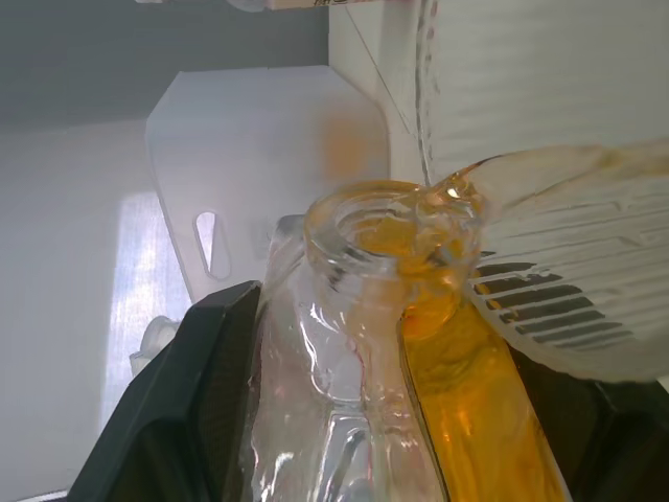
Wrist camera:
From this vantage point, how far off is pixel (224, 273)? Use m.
around 0.420 meters

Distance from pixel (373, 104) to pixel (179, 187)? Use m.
around 0.204 meters

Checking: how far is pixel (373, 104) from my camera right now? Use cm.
around 41.4 centimeters

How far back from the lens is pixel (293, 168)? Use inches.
around 14.8 inches

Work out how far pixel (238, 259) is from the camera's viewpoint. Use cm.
around 41.5 centimeters

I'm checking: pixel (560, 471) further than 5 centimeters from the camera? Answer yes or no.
yes

